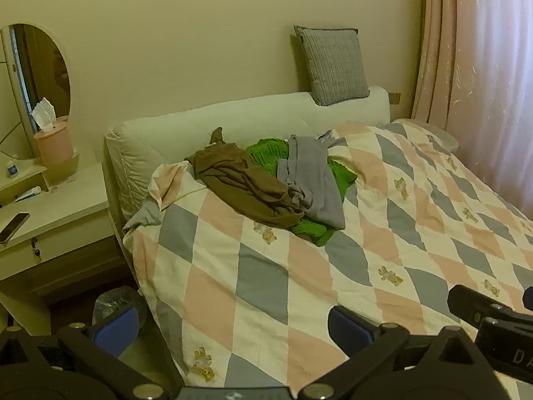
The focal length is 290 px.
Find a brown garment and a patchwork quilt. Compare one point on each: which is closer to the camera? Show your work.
Brown garment: pixel (224, 168), depth: about 81.5 cm
Patchwork quilt: pixel (239, 294), depth: about 62.8 cm
Comparison: 62.8 < 81.5
Answer: patchwork quilt
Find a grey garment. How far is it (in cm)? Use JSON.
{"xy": [307, 175], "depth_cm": 79.8}
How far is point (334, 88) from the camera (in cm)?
116.9
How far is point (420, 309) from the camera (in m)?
0.582
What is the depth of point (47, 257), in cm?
80.9
